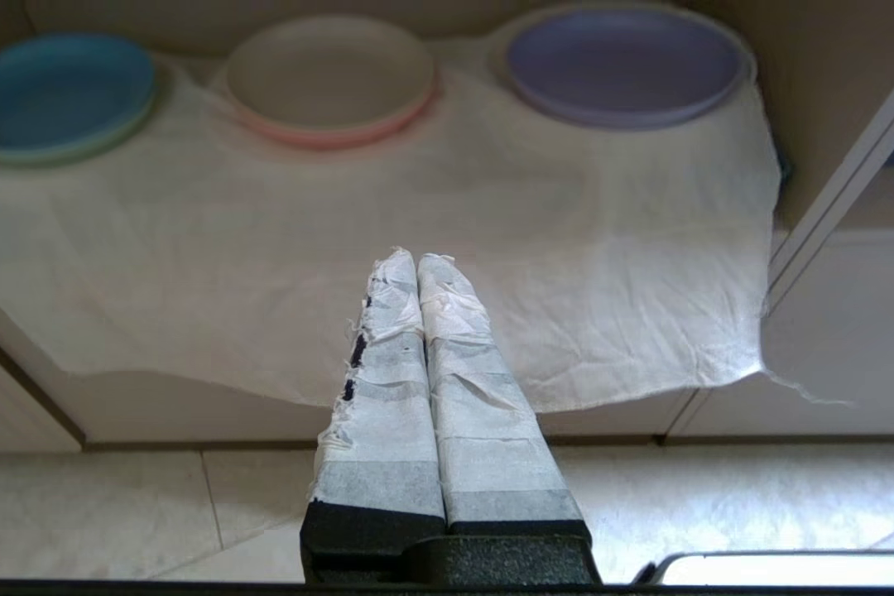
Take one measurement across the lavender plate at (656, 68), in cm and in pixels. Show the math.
Physical size ≈ 21.2 cm
Opposite edges: (508, 68), (752, 68)
Apparent size = 752 − 508 = 244 px
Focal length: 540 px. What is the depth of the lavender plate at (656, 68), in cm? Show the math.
Distance from the camera = focal length × physical size / apparent size = 540 × 21.2 / 244 = 46.9 cm
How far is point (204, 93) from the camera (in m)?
0.538
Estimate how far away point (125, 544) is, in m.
0.743
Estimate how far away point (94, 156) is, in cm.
49.1
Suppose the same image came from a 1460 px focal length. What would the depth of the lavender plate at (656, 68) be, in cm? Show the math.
Distance from the camera = focal length × physical size / apparent size = 1460 × 21.2 / 244 = 126.9 cm
